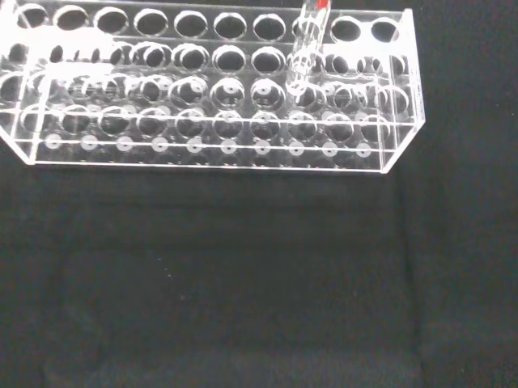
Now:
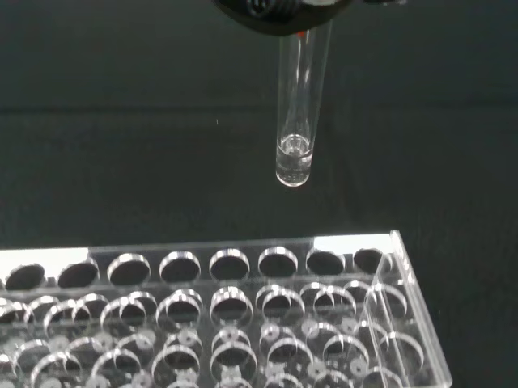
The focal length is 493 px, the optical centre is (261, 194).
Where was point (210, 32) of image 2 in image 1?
out of view
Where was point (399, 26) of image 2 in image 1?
out of view
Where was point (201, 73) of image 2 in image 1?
out of view
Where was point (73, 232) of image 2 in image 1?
out of view
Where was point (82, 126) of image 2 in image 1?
out of view
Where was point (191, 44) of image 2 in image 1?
out of view
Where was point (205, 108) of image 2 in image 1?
out of view
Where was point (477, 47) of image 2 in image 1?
out of view
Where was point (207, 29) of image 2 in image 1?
out of view
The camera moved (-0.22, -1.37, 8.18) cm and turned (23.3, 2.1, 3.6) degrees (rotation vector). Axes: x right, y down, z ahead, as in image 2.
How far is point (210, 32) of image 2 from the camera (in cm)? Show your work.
Match in image 1: out of view, so can't triangulate
Estimated depth: about 53.4 cm
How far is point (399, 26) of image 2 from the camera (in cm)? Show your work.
Match in image 1: out of view, so can't triangulate
Estimated depth: about 56.6 cm
